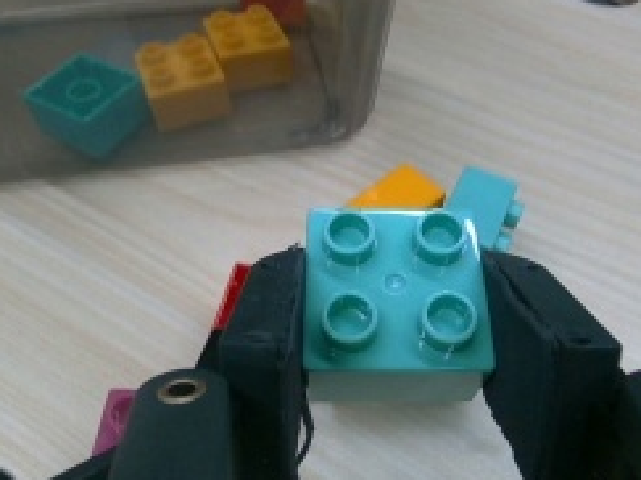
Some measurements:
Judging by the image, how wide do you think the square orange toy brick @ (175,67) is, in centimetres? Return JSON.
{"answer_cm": 2.8}
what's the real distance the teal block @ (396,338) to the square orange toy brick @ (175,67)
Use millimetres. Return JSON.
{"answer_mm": 142}
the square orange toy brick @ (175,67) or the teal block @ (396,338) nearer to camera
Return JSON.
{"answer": "teal block"}
